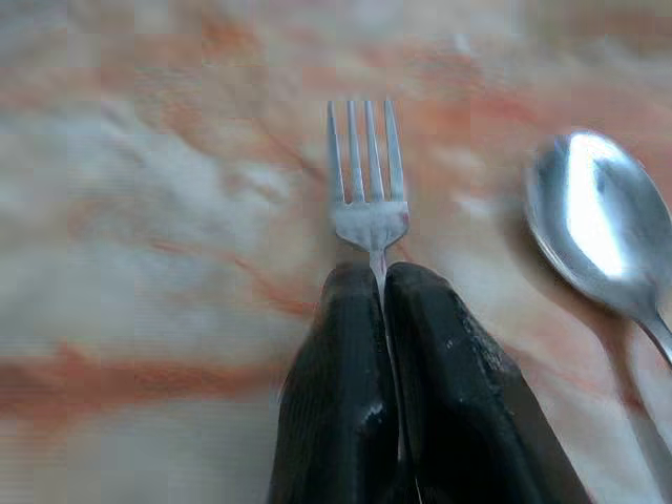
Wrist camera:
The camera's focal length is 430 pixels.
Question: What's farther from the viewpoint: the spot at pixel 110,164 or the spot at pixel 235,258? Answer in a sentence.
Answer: Ranking the spot at pixel 110,164 and the spot at pixel 235,258 by depth, the farther comes out as the spot at pixel 110,164.

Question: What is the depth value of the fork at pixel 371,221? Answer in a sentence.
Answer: The camera sees the fork at pixel 371,221 at a depth of 13.6 cm.

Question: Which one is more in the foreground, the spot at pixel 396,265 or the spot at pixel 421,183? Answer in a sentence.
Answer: Of the spot at pixel 396,265 and the spot at pixel 421,183, the shallower in depth is the spot at pixel 396,265.

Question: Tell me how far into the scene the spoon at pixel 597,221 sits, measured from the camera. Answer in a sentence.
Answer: From where the picture was taken, the spoon at pixel 597,221 is about 12.1 cm away.

